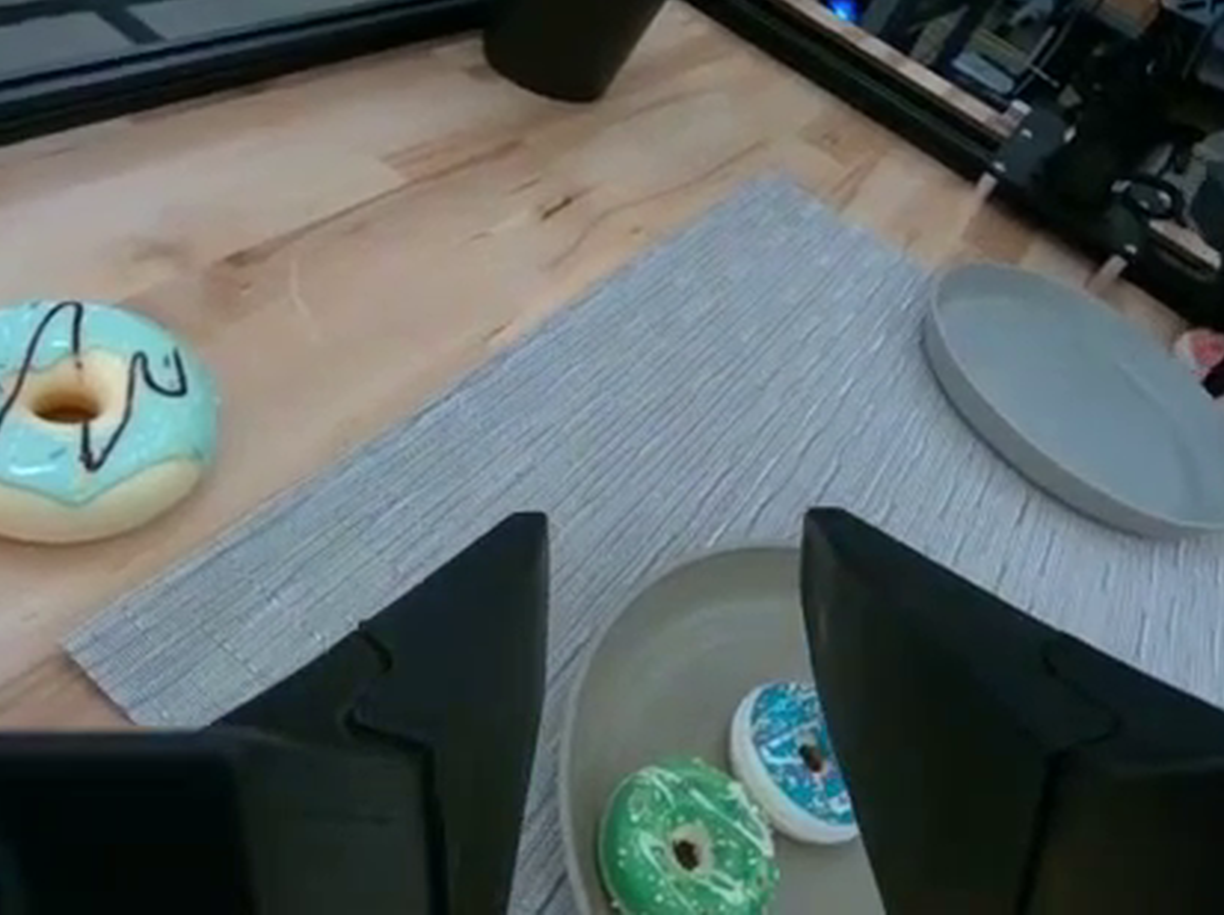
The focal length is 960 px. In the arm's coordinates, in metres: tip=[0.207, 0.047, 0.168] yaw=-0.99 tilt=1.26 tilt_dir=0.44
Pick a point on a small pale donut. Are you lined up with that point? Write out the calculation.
Small pale donut: pixel (51, 413)
Where the gripper would land, going straight down: below the picture
Offset right in the picture ~ -0.120 m
Offset up in the picture ~ 0.143 m
Picture right, in the arm's axes = (cos(yaw), sin(yaw)) = (cos(-0.99), sin(-0.99)) = (0.549, -0.836)
Picture up, in the arm's axes = (-sin(yaw), cos(yaw)) = (0.836, 0.549)
Move = offset right * picture right + offset up * picture up = -0.120 * (0.549, -0.836) + 0.143 * (0.836, 0.549) = (0.054, 0.179) m
Target = tip + move = (0.207, 0.047) + (0.054, 0.179) = (0.261, 0.226) m
Distance to move = sqrt(0.054**2 + 0.179**2) = 0.187 m
Lined up (within 0.02 m)? 0.187 >= 0.02, so no
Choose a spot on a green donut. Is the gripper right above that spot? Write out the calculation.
Green donut: pixel (686, 842)
Where the gripper would land, going straight down: below the picture
Offset right in the picture ~ 0.078 m
Offset up in the picture ~ 0.048 m
Picture right, in the arm's axes = (cos(yaw), sin(yaw)) = (cos(-0.99), sin(-0.99)) = (0.549, -0.836)
Picture up, in the arm's axes = (-sin(yaw), cos(yaw)) = (0.836, 0.549)
Move = offset right * picture right + offset up * picture up = 0.078 * (0.549, -0.836) + 0.048 * (0.836, 0.549) = (0.083, -0.039) m
Target = tip + move = (0.207, 0.047) + (0.083, -0.039) = (0.290, 0.008) m
Distance to move = sqrt(0.083**2 + (-0.039)**2) = 0.092 m
Lined up (within 0.02 m)? 0.092 >= 0.02, so no
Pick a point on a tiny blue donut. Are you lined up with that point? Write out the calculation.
Tiny blue donut: pixel (783, 762)
Where the gripper would land, going straight down: below the picture
Offset right in the picture ~ 0.110 m
Offset up in the picture ~ 0.075 m
Picture right, in the arm's axes = (cos(yaw), sin(yaw)) = (cos(-0.99), sin(-0.99)) = (0.549, -0.836)
Picture up, in the arm's axes = (-sin(yaw), cos(yaw)) = (0.836, 0.549)
Move = offset right * picture right + offset up * picture up = 0.110 * (0.549, -0.836) + 0.075 * (0.836, 0.549) = (0.123, -0.051) m
Target = tip + move = (0.207, 0.047) + (0.123, -0.051) = (0.330, -0.004) m
Distance to move = sqrt(0.123**2 + (-0.051)**2) = 0.133 m
Lined up (within 0.02 m)? 0.133 >= 0.02, so no
